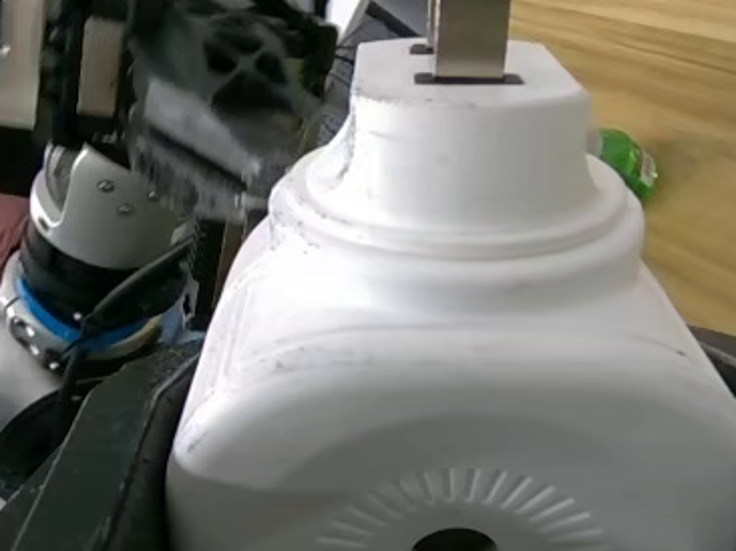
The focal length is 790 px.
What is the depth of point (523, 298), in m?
0.068
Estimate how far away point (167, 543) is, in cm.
7.5
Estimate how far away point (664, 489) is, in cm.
7.0
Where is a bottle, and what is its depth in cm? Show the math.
Pixel: (463, 475)
Edge pixels: (188, 400), (732, 400)
Size in the image = 732 − 188 = 544 px
Physical size ≈ 4.9 cm
Depth = focal length × physical size / size in the image = 790 × 4.9 / 544 = 7.1 cm
